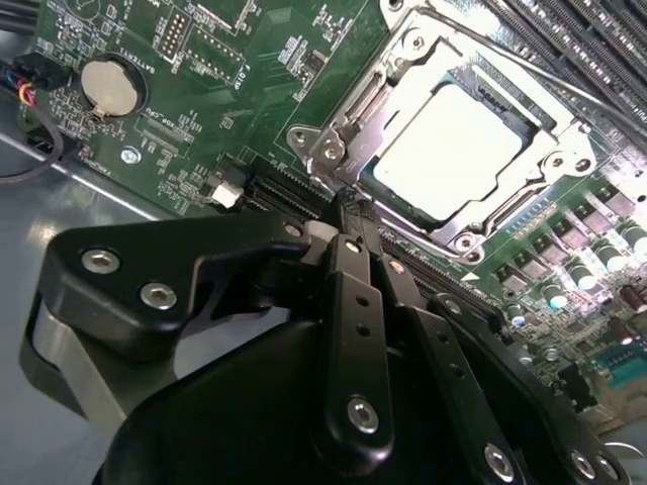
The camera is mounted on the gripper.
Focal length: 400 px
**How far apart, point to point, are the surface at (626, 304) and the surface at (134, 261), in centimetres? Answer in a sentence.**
The estimated distance from the surface at (134, 261) to the surface at (626, 304) is 21.8 cm.

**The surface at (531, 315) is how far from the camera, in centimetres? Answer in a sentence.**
The surface at (531, 315) is at a depth of 19.9 cm.

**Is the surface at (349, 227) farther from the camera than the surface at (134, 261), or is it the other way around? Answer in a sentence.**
Checking the surface at (349, 227) against the surface at (134, 261), the farther from the camera turns out to be the surface at (349, 227).

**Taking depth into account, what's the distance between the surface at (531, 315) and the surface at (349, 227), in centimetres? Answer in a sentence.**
The surface at (349, 227) lies at a distance from the surface at (531, 315) of about 12.4 cm.

